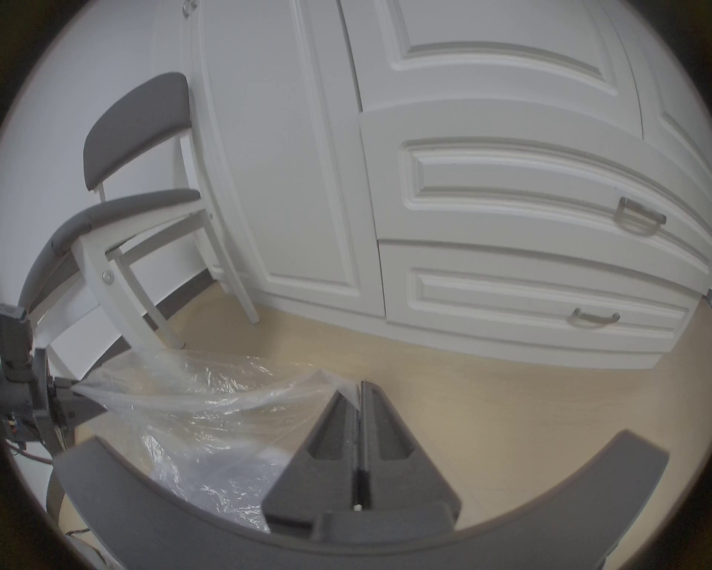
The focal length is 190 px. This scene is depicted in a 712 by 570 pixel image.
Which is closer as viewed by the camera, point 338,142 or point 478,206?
point 478,206

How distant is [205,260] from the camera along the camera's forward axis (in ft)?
2.274

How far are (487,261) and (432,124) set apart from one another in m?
0.197

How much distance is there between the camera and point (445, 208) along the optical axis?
226mm

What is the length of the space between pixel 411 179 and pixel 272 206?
282 mm

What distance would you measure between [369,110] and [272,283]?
47.2 cm

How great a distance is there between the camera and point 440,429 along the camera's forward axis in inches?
10.54

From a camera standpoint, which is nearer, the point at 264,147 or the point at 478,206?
the point at 478,206

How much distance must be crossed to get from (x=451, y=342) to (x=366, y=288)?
21.7 cm

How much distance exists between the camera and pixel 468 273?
269mm

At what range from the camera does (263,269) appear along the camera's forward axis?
510mm

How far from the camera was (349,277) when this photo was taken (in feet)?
1.267

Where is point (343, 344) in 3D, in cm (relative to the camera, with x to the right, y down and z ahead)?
(-3.2, 14.9, 47.2)

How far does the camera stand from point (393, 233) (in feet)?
0.921

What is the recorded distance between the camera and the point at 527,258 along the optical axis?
0.211 meters

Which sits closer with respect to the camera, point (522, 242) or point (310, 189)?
point (522, 242)

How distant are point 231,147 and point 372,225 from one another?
35.6 cm

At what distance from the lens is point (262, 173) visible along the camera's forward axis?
324 millimetres

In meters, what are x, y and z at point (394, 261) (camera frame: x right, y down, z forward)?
(0.064, -0.040, 0.314)

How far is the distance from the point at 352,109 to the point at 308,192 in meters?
0.152

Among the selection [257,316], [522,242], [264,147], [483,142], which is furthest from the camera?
[257,316]

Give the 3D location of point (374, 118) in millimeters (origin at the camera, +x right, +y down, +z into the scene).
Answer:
(24, -211, 196)

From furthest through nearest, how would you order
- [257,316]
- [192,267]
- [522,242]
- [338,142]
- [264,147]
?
[192,267]
[257,316]
[264,147]
[338,142]
[522,242]
